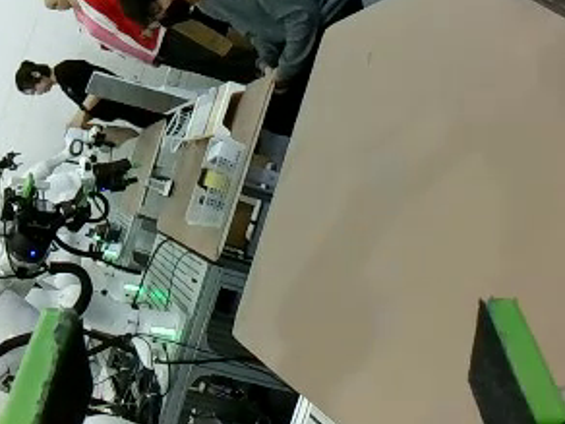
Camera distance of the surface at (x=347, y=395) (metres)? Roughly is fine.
0.81m
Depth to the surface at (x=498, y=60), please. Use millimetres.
712mm
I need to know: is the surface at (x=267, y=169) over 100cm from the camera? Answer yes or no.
Yes
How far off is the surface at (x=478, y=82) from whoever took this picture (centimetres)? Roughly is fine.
74cm
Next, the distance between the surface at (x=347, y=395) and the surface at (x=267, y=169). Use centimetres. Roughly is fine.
149cm
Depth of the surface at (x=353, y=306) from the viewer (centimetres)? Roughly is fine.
86cm
